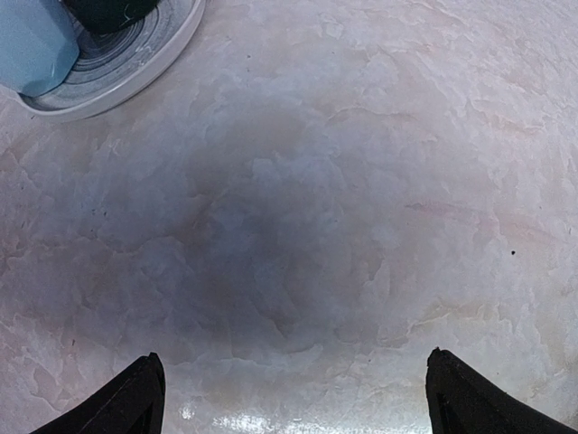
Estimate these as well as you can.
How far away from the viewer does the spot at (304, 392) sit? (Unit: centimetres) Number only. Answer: 16.2
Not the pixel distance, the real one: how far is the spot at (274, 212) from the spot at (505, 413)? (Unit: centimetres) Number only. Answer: 15.4
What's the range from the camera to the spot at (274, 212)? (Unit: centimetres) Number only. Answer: 18.6
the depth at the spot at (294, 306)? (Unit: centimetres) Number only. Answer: 17.4
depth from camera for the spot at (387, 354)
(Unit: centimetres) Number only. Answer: 16.6
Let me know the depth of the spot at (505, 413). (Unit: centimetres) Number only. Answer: 5.2
